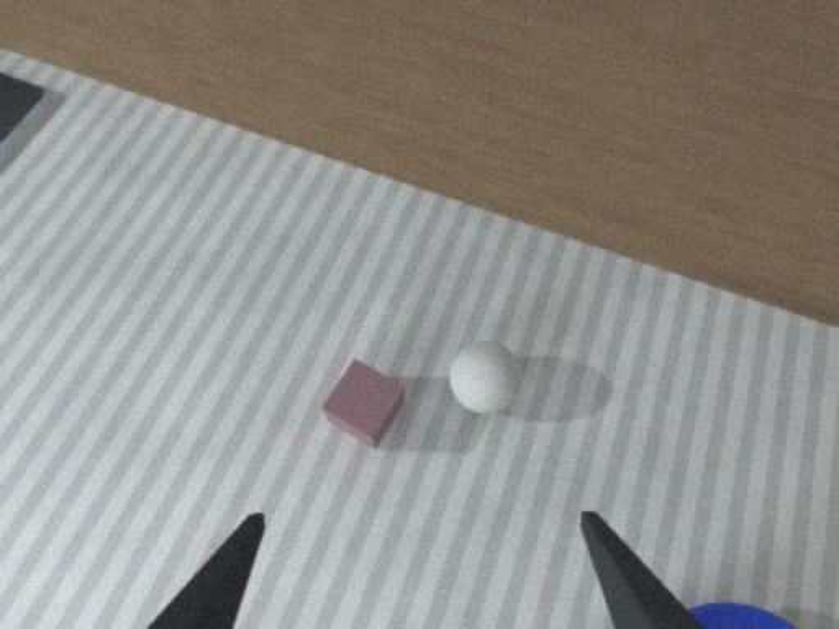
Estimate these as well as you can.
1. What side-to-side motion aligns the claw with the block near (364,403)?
left: 3.1 cm
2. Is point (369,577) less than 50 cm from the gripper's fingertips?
yes
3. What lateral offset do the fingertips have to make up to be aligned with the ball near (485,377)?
right: 3.6 cm
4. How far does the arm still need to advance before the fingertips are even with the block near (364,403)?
19.6 cm
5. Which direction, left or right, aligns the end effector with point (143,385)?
left
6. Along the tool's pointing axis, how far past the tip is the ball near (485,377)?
20.0 cm
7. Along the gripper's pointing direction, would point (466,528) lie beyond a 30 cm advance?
no
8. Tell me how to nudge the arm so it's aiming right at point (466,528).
right: 2.6 cm / down: 13.5 cm
